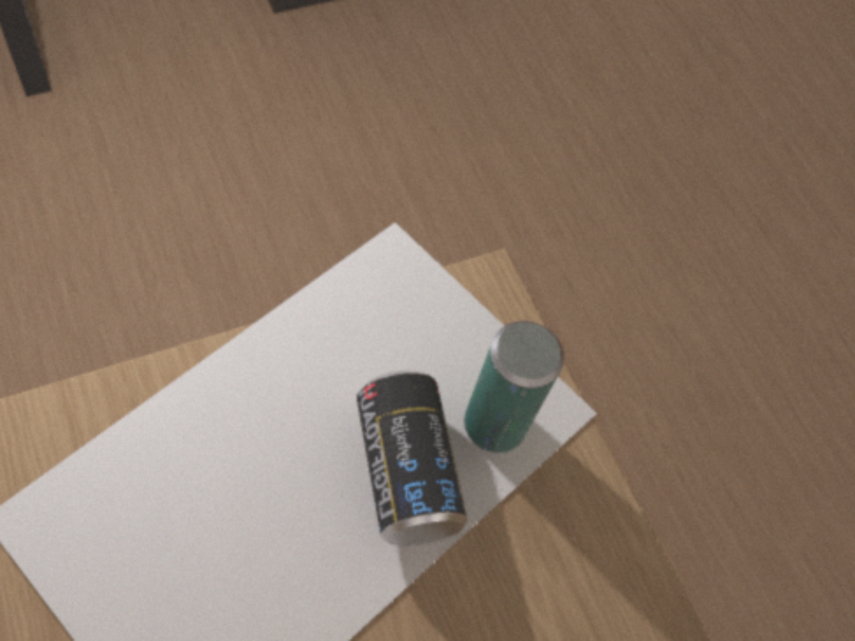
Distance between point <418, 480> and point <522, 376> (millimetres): 109 mm
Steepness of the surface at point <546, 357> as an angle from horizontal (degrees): 0°
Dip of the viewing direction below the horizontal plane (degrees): 60°
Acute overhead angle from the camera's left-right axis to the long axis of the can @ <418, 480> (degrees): 79°
